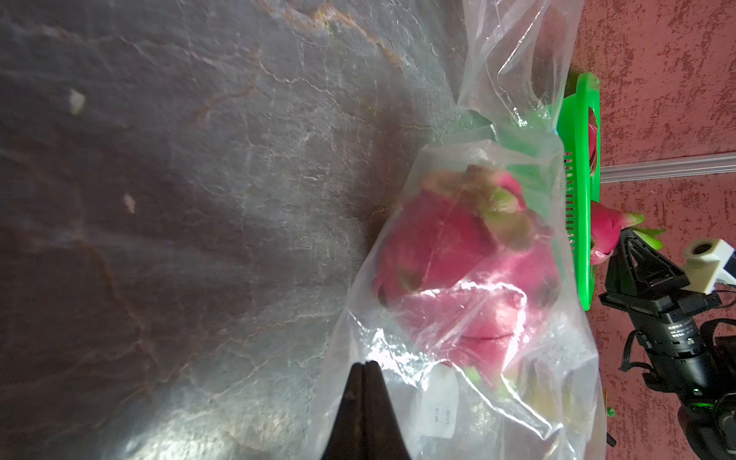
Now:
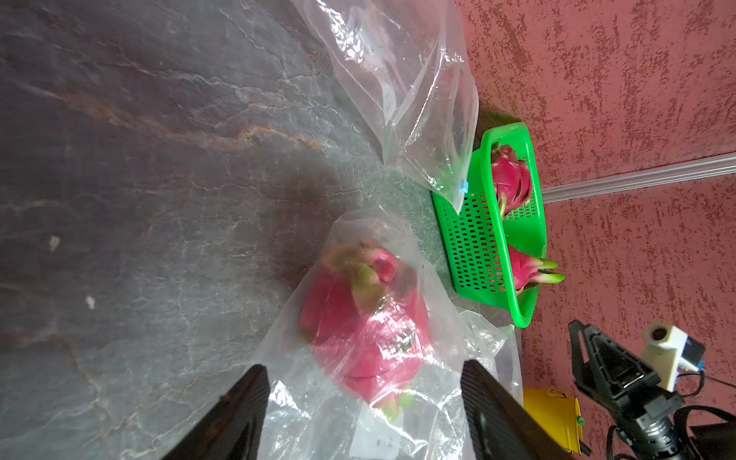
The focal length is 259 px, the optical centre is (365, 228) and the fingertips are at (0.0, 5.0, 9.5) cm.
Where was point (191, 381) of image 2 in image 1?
[253, 330]
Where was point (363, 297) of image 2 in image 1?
[502, 228]
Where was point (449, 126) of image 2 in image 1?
[556, 54]
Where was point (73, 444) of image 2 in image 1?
[109, 397]
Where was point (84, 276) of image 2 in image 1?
[120, 163]
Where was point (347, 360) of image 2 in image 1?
[476, 314]
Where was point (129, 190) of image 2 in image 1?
[181, 51]
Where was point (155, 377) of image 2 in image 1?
[212, 319]
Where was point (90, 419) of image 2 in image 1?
[131, 366]
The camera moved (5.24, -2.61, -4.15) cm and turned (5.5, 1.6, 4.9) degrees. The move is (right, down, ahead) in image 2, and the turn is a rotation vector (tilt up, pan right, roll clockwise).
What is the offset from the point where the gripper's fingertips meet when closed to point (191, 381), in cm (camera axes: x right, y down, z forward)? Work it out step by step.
Same point in image 1: (253, 330)
Lens distortion: small
With the camera's turn undone = (253, 330) rotated by (-5.5, -1.6, -4.9) degrees = (250, 372)
Disparity in x = 250 - 191 = 59 px
Pixels from centre = 250 - 365 = -115 px
Depth = (focal length * move right - pixels from centre * move ahead) / disparity = (259 * 5.24 - (-115) * (-4.15)) / 59 = (1357.16 - 477.25) / 59 = 879.91 / 59 = 14.9 cm
Right of the camera ≈ -10.0 cm
Down from the camera ≈ 8.2 cm
From the fingertips = (right, down, depth) - fingertips = (-10.0, 8.2, 14.9) - (0.0, 5.0, 9.5) = (-10.0, 3.2, 5.4) cm
Would the fingertips close on that exact spot? no
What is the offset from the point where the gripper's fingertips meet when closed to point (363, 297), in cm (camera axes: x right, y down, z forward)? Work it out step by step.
Same point in image 1: (502, 228)
Lens distortion: small
With the camera's turn undone = (502, 228) rotated by (-5.5, -1.6, -4.9) degrees = (494, 241)
Disparity in x = 494 - 363 = 131 px
Pixels from centre = 494 - 365 = 129 px
Depth = (focal length * move right - pixels from centre * move ahead) / disparity = (259 * 5.24 - 129 * (-4.15)) / 131 = (1357.16 - (-535.35)) / 131 = 1892.51 / 131 = 14.4 cm
Right of the camera ≈ -0.1 cm
Down from the camera ≈ 3.6 cm
From the fingertips = (right, down, depth) - fingertips = (-0.1, 3.6, 14.4) - (0.0, 5.0, 9.5) = (-0.1, -1.4, 4.9) cm
Would the fingertips close on that exact spot? no
